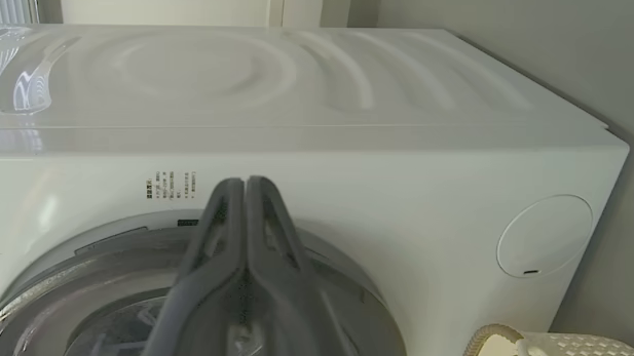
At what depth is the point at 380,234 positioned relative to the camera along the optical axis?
53.5cm

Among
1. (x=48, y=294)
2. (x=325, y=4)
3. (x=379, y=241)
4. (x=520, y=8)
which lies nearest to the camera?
(x=48, y=294)

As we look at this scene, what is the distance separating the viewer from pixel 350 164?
1.556ft

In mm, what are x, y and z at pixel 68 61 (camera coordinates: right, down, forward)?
(-284, -133, 533)

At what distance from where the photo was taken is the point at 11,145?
1.285 feet

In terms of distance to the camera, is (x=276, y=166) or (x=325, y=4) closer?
(x=276, y=166)

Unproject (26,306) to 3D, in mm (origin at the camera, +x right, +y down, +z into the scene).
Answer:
(-250, 113, 416)

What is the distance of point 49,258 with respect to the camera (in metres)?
0.423

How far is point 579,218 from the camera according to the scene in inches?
22.78

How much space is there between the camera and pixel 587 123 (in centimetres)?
56.0

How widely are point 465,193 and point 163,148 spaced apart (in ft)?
0.970

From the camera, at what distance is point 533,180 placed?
0.535 meters

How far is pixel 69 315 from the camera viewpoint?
1.469 ft

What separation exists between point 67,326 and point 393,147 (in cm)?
34.7

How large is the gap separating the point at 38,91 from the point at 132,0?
725mm

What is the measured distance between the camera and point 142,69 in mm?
522

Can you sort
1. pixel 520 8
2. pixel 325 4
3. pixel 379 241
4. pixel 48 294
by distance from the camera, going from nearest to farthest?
pixel 48 294, pixel 379 241, pixel 520 8, pixel 325 4

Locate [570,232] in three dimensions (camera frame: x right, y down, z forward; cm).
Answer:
(26.4, 5.4, 58.9)

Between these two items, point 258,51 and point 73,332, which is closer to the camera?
point 73,332

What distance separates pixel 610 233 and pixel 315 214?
1.085 feet

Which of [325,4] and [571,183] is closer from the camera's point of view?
[571,183]

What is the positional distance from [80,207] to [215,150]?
0.436 feet

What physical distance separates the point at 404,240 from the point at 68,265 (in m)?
0.325
